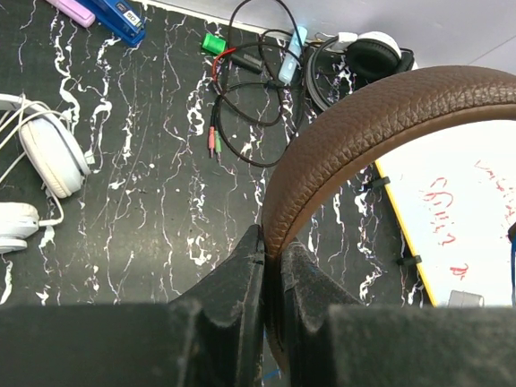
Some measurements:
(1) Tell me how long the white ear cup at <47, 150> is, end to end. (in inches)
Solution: 3.4in
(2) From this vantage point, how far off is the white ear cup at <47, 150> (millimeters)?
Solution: 416mm
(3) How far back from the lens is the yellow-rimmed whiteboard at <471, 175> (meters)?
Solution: 0.640m
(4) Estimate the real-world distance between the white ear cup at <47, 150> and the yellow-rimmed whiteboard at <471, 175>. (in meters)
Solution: 0.613m
